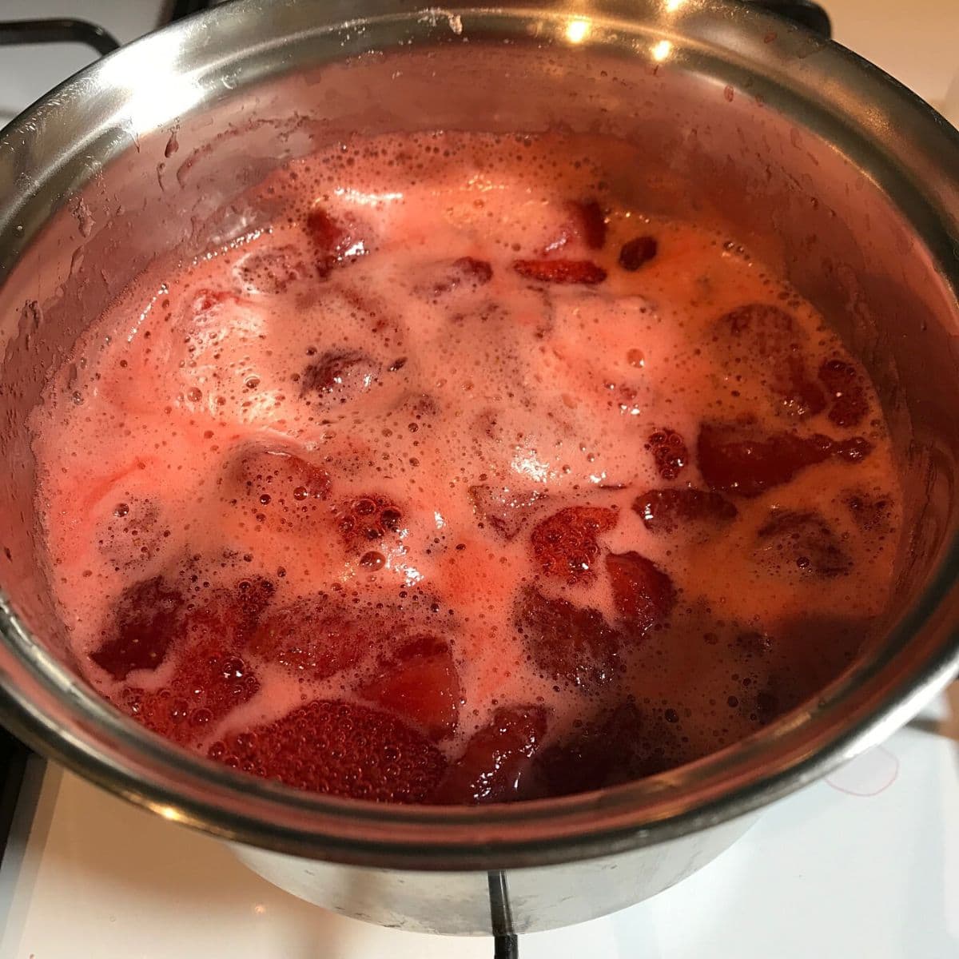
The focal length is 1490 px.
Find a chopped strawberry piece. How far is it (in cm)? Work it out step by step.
Pixel: (339, 754)
Edge pixels: (216, 742), (446, 763)
Apparent size = sqrt((446 - 216)^2 + (763 - 742)^2) = 231 px
Physical size ≈ 4.1 cm
Distance = focal length * physical size / apparent size = 1490 * 4.1 / 231 = 26.4 cm
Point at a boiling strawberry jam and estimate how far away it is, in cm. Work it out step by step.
Pixel: (462, 483)
Edge pixels: (46, 476), (898, 490)
Apparent size = sqrt((898 - 46)^2 + (490 - 476)^2) = 852 px
Physical size ≈ 17.2 cm
Distance = focal length * physical size / apparent size = 1490 * 17.2 / 852 = 30.1 cm
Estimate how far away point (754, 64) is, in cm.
29.4
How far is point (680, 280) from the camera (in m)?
0.33
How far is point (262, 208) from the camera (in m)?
0.33
